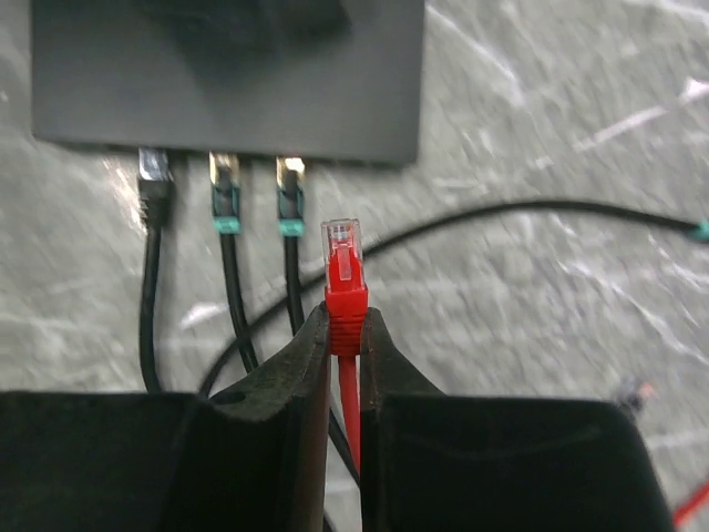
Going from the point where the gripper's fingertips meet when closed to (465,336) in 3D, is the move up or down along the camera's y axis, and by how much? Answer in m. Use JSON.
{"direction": "down", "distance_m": 0.021}

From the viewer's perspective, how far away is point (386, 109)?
196 millimetres

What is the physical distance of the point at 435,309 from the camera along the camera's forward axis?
23.3cm

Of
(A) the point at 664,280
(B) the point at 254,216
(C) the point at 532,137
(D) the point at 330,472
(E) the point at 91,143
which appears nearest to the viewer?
(D) the point at 330,472

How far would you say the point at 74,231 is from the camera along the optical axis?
199 mm

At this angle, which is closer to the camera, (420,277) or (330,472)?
(330,472)

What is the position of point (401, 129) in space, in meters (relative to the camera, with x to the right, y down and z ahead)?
(0.018, -0.061, 0.198)

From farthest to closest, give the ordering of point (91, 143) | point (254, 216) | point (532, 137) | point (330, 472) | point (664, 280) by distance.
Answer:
1. point (664, 280)
2. point (532, 137)
3. point (254, 216)
4. point (91, 143)
5. point (330, 472)

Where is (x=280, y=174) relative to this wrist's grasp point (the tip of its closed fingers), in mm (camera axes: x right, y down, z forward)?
(-32, -59, 49)

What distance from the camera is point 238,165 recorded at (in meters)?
0.21

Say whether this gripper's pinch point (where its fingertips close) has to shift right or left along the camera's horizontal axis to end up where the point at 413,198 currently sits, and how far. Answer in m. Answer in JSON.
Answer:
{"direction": "right", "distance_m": 0.032}

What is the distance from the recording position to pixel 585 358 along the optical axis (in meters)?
0.25

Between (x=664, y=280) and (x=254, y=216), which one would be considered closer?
(x=254, y=216)

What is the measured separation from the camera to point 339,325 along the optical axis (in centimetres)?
13.0

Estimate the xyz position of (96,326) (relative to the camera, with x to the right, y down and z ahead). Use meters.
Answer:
(-0.125, 0.030, 0.204)

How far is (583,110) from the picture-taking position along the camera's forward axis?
0.780 feet

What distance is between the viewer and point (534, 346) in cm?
24.6

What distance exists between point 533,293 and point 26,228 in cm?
25.4

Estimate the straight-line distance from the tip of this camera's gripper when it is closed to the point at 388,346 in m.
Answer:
0.04

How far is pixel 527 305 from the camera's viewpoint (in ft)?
0.80

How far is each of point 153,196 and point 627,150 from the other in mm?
250

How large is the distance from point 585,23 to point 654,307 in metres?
0.17

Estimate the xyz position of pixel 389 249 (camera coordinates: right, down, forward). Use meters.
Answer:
(0.014, -0.007, 0.225)

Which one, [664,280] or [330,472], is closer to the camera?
[330,472]

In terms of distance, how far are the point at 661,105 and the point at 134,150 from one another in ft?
0.93

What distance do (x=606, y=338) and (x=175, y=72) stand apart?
0.26m

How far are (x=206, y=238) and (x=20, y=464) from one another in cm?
18.7
